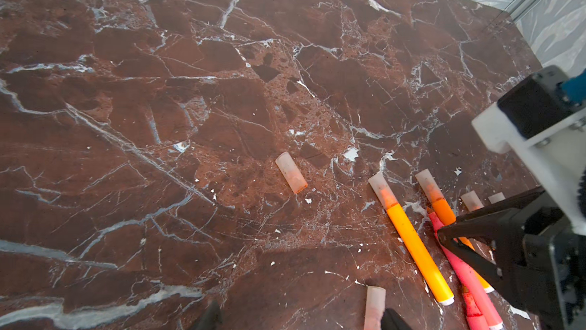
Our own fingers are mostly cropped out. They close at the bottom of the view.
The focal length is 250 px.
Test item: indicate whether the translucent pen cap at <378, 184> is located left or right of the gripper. Right
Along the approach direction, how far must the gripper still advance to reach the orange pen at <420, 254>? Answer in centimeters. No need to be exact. Approx. 12 cm
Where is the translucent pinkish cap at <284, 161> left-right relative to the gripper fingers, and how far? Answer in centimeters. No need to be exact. Left 1 cm
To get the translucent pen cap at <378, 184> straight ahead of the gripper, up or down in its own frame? Down
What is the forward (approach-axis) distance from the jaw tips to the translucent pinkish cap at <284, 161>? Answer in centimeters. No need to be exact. Approx. 15 cm
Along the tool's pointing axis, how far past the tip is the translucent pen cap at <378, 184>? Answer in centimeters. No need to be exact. Approx. 17 cm
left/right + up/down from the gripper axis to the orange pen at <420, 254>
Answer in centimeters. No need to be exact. Right 12 cm, down 8 cm
